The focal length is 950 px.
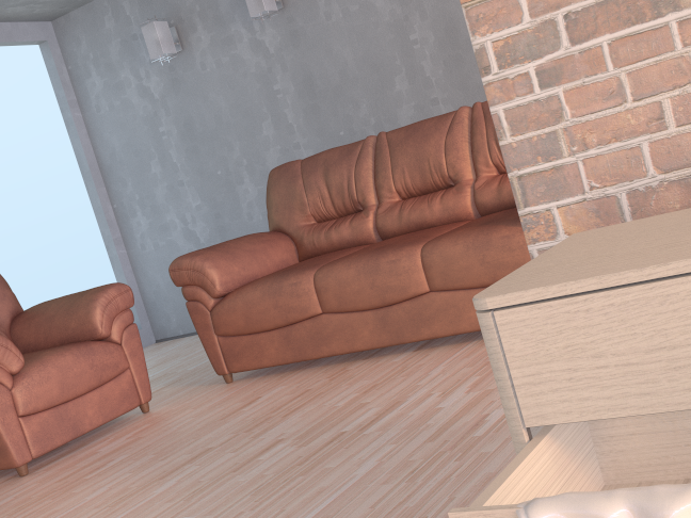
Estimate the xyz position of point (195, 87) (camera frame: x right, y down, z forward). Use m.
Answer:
(-1.01, -1.16, 6.52)

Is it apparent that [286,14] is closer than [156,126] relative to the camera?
Yes

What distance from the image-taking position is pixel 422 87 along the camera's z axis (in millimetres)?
5613

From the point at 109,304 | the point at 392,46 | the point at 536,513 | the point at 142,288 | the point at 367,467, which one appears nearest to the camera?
the point at 536,513

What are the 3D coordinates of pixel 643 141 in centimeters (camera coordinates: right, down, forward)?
(45, -18, 139)

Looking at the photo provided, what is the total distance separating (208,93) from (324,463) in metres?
4.14

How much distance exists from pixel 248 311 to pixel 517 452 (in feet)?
11.0

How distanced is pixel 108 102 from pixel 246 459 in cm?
447

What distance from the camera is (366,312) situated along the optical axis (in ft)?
13.4

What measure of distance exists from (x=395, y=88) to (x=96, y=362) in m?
2.50

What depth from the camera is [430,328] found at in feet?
12.8

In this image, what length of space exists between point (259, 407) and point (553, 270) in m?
2.86

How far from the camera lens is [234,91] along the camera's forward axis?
6.36 m

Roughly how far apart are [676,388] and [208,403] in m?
3.47

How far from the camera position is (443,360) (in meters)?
3.69

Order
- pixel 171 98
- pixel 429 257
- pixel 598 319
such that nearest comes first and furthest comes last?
pixel 598 319, pixel 429 257, pixel 171 98

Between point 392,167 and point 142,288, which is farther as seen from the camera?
point 142,288

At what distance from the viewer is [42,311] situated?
462cm

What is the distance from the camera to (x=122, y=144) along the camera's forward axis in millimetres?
7001

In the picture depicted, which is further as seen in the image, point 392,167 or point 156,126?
point 156,126

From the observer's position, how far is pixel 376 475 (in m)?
2.54

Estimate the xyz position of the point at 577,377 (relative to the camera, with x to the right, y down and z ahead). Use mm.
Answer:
(258, 133, 1035)

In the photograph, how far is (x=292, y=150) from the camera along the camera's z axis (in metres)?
6.22
